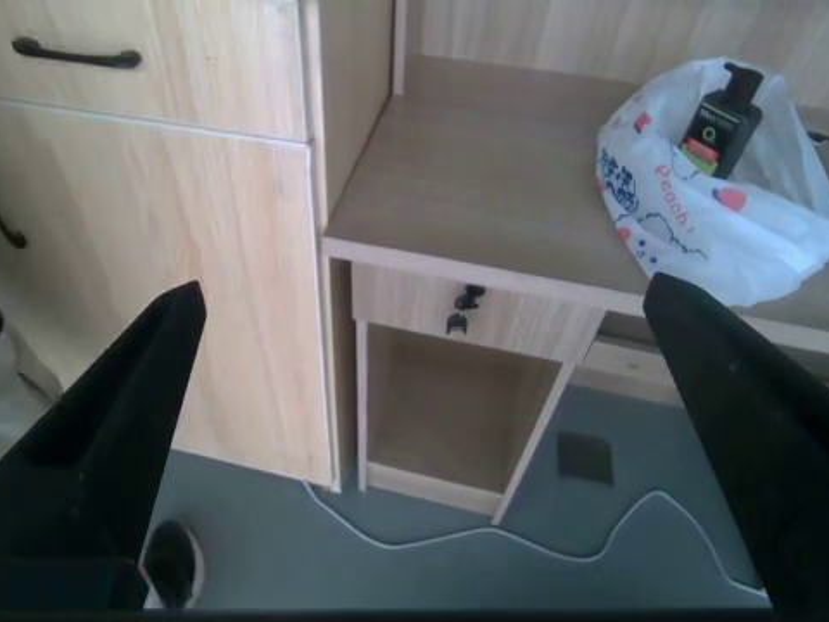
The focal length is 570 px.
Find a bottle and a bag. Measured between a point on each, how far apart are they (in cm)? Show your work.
Bottle: pixel (727, 114), depth ≈ 57.5 cm
Bag: pixel (746, 232), depth ≈ 47.9 cm
Gap across the image ≈ 14.4 cm
Depth gap = 57.5 - 47.9 = 9.6 cm
Total distance = √(gap across the image² + depth gap²) = √(14.4² + 9.6²) = 17.3 cm
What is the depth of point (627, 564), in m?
0.965
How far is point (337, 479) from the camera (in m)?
0.967
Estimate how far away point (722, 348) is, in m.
0.100
